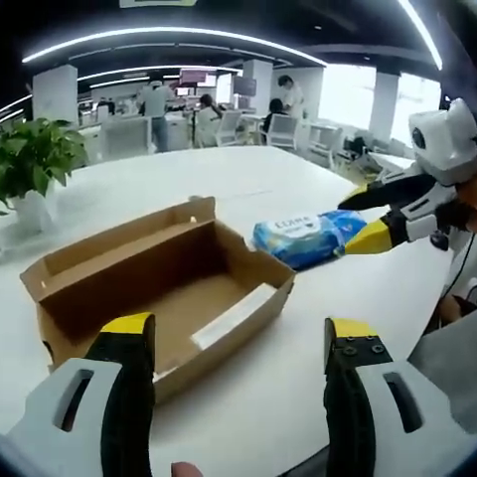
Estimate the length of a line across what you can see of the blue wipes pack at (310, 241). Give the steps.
True span ≈ 9.5 cm
Opposite edges: (306, 216), (314, 265)
Span in the image = √((314 − 306)² + (265 − 216)²) = 50 px
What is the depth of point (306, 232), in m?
0.356
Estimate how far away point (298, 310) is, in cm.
29.9
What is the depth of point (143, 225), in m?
0.393
